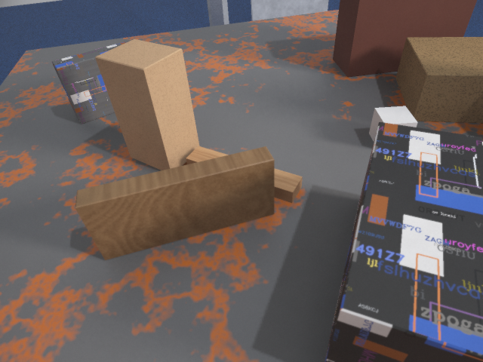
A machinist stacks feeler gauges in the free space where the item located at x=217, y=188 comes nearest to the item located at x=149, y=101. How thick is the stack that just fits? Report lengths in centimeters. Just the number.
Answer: 6.7
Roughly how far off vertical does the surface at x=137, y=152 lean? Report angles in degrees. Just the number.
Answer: 0
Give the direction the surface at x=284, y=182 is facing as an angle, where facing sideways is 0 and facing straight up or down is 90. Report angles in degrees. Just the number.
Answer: 90
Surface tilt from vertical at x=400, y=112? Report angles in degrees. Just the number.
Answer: 90
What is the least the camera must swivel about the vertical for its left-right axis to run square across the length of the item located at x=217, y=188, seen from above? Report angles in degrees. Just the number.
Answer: 76
